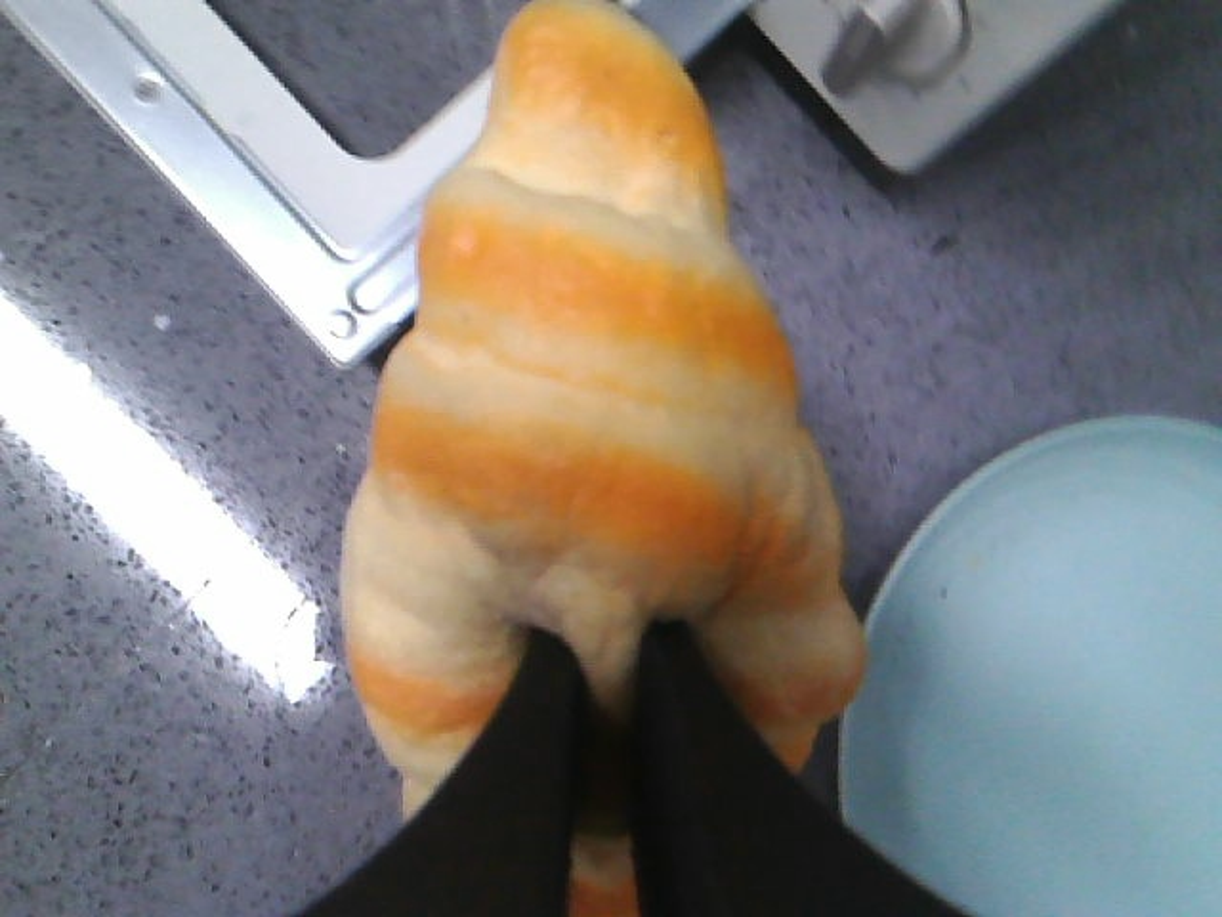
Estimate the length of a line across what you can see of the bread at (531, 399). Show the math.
Actual span ≈ 5.9 cm
Endpoints: (375, 419), (793, 368)
Apparent span = √((793 − 375)² + (419 − 368)²) = 421 px
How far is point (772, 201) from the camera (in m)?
0.304
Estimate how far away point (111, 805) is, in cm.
25.8
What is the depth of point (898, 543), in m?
0.298
